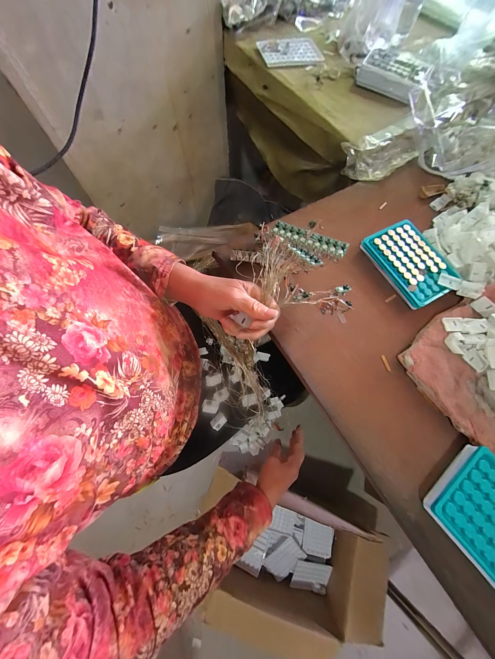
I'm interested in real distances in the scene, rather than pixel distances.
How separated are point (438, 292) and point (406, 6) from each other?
26.12 inches

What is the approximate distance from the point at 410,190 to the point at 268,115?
14.65 inches

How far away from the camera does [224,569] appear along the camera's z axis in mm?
282

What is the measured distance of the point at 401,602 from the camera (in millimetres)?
674

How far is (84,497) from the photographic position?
0.561 feet

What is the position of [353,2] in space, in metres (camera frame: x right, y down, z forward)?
(0.254, -0.782, 0.531)

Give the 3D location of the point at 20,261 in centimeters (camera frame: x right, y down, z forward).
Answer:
(-15.8, -4.7, 15.4)

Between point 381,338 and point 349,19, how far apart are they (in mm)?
808

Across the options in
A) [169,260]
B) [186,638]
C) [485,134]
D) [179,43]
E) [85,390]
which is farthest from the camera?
[186,638]

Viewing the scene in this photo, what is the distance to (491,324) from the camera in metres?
0.300

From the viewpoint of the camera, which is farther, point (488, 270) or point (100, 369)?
point (488, 270)

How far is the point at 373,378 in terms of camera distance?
0.297m

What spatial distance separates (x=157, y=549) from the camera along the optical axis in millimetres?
273

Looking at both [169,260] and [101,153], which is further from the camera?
[101,153]

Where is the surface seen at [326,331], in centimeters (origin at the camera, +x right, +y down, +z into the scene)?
(11.2, 0.3, 31.7)

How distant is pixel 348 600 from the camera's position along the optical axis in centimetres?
67.6

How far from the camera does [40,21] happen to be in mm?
386

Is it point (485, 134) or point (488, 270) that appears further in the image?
point (485, 134)

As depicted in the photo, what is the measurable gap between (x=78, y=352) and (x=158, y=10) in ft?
2.340

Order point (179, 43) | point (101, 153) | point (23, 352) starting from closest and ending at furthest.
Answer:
point (23, 352) → point (179, 43) → point (101, 153)

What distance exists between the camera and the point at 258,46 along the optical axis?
0.499 metres

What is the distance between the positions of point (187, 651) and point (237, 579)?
29.7 centimetres

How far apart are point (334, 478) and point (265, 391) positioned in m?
0.716
